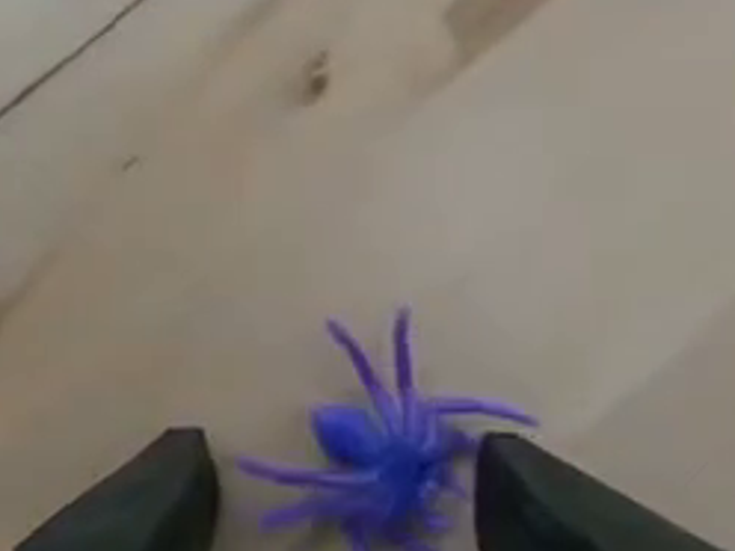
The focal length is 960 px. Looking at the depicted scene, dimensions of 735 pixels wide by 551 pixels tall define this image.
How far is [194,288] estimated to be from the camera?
0.10 meters

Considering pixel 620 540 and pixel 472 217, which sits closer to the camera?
pixel 620 540

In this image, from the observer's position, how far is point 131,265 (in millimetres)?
101

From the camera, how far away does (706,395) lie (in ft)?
0.40

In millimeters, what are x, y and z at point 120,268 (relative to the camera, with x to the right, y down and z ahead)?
(-27, -1, 101)

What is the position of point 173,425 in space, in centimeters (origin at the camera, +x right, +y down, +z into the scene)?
(-2.1, 1.6, 10.3)

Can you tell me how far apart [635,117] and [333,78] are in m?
0.04

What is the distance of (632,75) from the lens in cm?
11.8

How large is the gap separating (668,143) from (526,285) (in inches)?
0.97

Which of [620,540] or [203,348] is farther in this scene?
[203,348]

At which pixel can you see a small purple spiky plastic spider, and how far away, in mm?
(377,457), 109 mm

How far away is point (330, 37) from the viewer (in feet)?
0.35

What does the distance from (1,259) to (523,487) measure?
57 millimetres

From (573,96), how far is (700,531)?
5.5cm

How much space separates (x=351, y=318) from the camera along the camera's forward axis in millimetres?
108

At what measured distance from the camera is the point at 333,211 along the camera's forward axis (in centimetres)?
10.8

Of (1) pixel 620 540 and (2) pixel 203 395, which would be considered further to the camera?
(2) pixel 203 395

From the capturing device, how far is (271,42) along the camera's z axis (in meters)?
0.11
